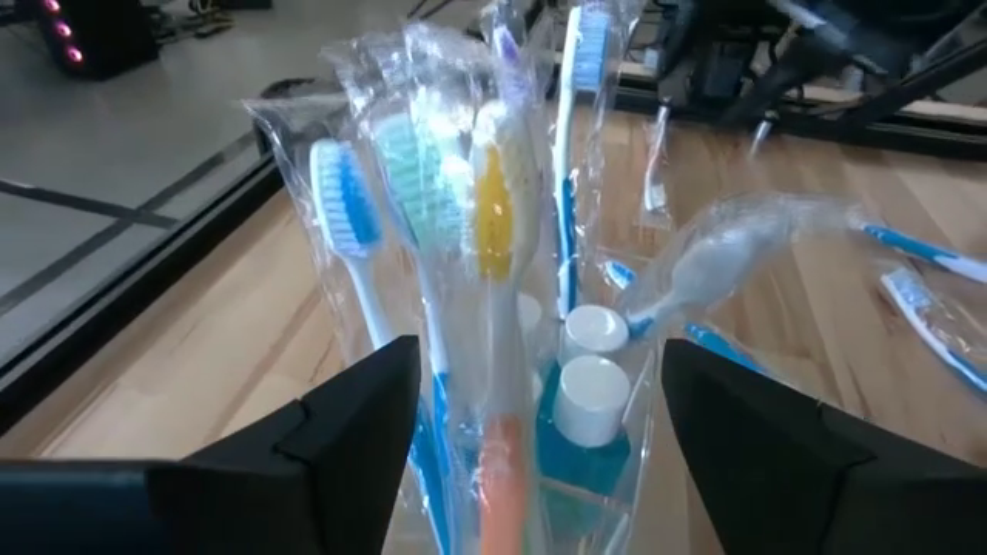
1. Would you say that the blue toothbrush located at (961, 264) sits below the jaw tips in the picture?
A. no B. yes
A
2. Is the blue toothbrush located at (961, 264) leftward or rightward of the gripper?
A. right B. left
A
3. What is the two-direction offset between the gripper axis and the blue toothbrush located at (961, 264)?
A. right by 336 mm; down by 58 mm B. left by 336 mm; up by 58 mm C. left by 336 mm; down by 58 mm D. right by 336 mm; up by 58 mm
A
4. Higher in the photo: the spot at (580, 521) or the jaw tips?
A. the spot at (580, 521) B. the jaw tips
B
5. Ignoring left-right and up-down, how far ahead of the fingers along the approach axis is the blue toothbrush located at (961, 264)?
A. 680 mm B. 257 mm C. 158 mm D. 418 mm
B
